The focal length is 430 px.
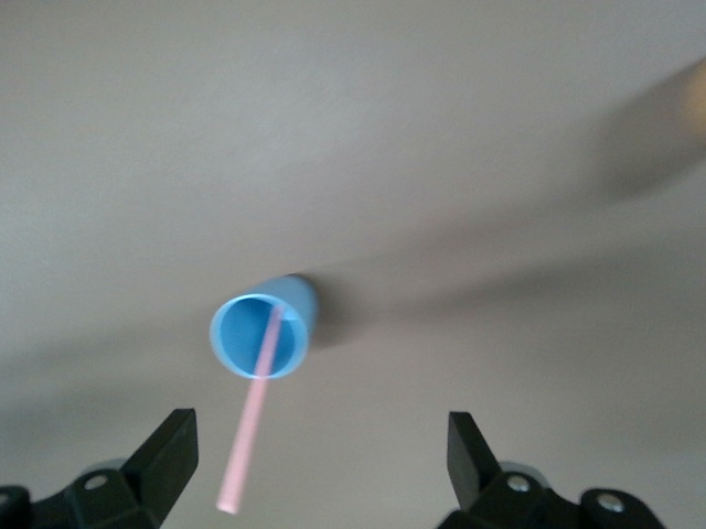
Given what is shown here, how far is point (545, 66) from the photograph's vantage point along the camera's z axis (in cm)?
38.4

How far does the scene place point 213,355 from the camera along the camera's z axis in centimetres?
49.6

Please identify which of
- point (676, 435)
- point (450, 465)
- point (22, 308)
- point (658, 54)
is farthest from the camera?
point (22, 308)

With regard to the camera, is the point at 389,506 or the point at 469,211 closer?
the point at 469,211

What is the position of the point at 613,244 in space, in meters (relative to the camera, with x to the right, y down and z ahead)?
(0.253, -0.022, 0.415)

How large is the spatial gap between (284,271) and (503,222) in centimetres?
23.2

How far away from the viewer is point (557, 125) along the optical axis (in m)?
0.395

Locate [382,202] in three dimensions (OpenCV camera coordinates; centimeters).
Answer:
(2.7, -6.4, 43.1)

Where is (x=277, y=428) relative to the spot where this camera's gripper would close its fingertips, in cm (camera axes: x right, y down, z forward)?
(-8.3, 13.5, 34.7)

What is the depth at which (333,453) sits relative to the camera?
0.510m

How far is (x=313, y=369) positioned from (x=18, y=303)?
367 mm

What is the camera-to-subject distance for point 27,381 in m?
0.535

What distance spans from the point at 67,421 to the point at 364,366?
1.298 feet

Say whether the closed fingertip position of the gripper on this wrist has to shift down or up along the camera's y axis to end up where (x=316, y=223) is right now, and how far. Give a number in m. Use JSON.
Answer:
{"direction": "up", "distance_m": 0.104}

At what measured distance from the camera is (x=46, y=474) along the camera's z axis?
0.569 meters

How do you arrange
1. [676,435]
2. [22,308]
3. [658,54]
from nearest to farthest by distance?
[658,54] < [676,435] < [22,308]

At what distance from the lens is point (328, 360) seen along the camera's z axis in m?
0.481

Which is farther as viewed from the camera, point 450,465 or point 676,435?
point 676,435

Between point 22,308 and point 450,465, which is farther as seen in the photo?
point 22,308

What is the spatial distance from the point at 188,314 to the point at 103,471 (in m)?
0.397

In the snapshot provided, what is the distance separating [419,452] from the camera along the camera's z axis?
1.630 feet

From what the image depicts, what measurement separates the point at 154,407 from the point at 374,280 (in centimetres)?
31.9

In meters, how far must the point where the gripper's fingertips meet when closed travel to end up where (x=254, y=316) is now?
0.292

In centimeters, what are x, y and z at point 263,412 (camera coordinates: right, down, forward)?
(-11.0, 17.5, 50.8)

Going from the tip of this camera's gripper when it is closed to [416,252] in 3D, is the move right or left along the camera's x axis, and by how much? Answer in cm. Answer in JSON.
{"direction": "right", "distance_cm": 7.3}

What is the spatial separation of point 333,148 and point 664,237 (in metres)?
0.333

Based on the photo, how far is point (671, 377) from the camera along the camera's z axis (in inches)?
17.39
